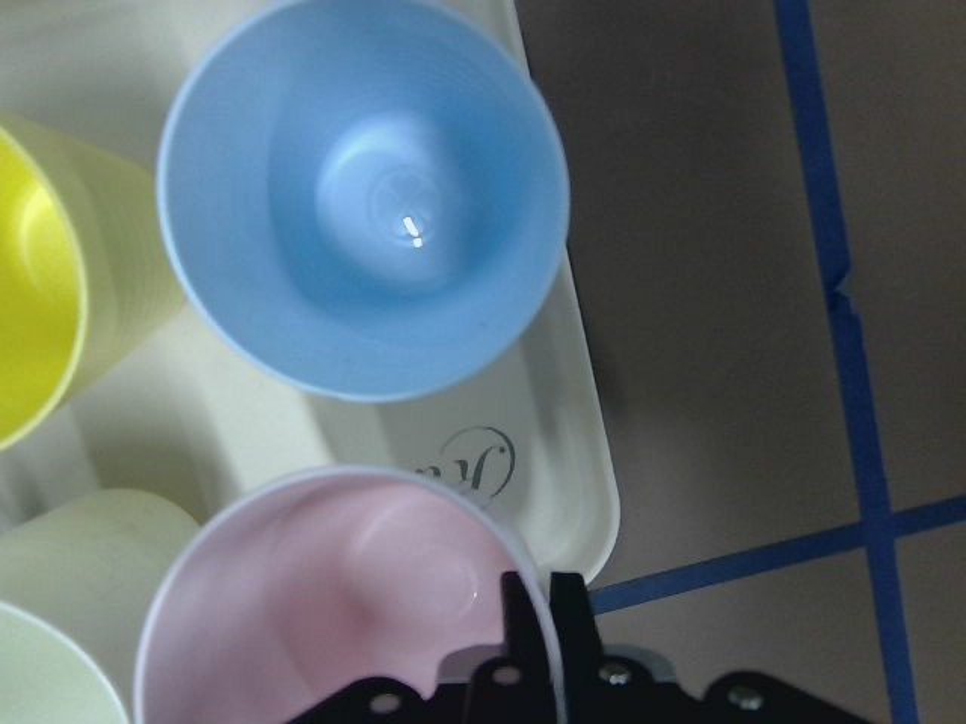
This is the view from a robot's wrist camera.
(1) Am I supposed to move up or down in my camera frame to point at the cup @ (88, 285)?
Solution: up
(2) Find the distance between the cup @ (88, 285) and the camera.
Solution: 14.7 cm
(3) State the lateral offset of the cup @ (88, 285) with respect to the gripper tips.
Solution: left: 9.6 cm
